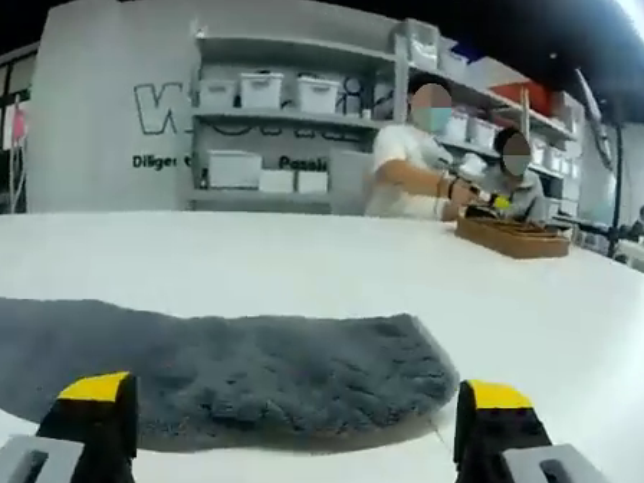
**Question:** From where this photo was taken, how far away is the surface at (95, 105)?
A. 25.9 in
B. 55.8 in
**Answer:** B.

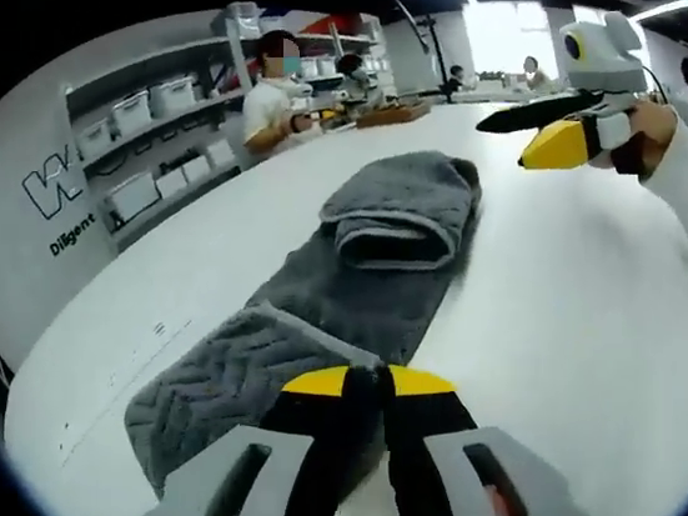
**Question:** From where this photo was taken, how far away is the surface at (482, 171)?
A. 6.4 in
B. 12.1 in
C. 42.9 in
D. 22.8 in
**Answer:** B.

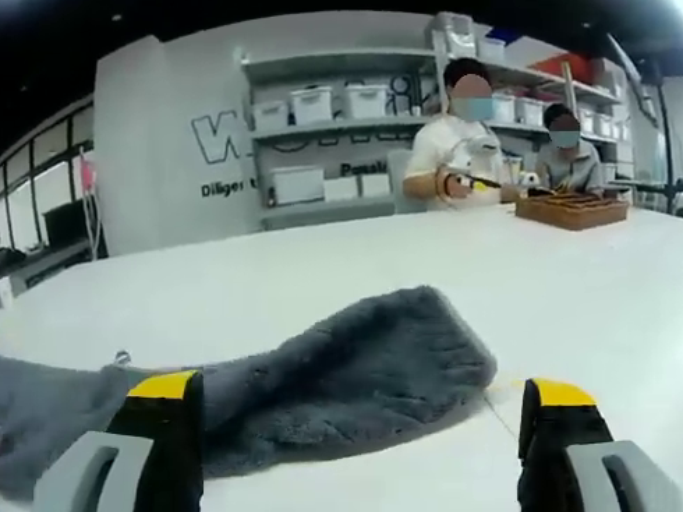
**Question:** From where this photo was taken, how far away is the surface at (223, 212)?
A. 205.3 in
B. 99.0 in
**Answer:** B.

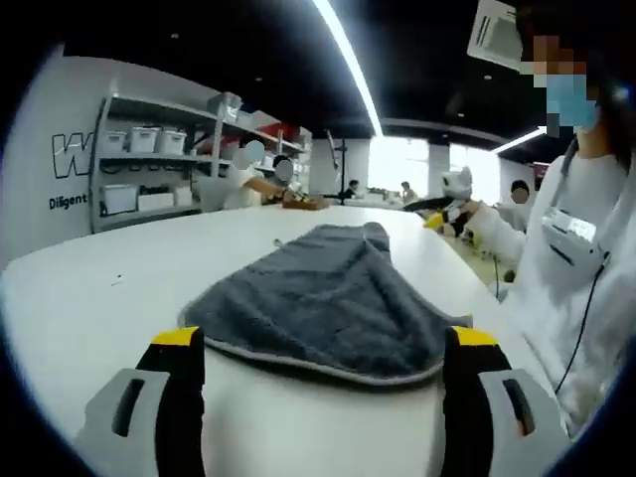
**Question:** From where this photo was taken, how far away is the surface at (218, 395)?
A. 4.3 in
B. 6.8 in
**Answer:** A.

